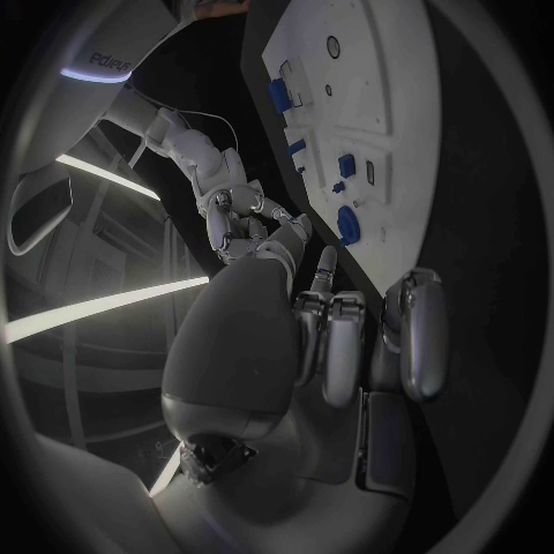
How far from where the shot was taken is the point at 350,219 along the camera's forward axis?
251 mm

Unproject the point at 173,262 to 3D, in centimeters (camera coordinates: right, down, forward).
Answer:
(-190.4, -21.0, 245.4)

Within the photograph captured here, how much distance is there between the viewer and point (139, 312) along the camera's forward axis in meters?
1.97

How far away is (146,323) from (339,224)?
3.04 meters

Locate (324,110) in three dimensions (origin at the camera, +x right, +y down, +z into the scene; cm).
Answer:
(6.3, -18.5, 16.4)

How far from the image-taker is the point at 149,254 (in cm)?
228.2

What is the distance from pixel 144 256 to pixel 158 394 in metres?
1.92

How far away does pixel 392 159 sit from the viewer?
0.12m

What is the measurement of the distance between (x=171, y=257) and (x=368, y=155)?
3.12 meters

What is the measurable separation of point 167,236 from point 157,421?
8.307 feet

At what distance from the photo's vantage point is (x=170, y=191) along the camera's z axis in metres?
1.18

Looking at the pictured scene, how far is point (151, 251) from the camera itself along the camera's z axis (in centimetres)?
232.8

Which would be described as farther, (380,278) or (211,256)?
(211,256)

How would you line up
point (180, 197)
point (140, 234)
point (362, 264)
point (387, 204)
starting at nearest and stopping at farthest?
point (387, 204)
point (362, 264)
point (180, 197)
point (140, 234)

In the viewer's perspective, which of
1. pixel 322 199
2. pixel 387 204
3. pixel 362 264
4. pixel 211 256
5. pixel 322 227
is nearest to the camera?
pixel 387 204

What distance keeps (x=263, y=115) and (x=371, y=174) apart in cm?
56.7

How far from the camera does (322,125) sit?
202 mm

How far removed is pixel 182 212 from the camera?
52.18 inches

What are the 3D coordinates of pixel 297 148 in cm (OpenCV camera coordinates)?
(3.6, -20.7, 27.4)

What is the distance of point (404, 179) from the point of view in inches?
4.46

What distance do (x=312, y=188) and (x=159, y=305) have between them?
2970mm

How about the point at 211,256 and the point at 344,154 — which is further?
the point at 211,256

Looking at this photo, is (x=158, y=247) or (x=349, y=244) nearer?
(x=349, y=244)
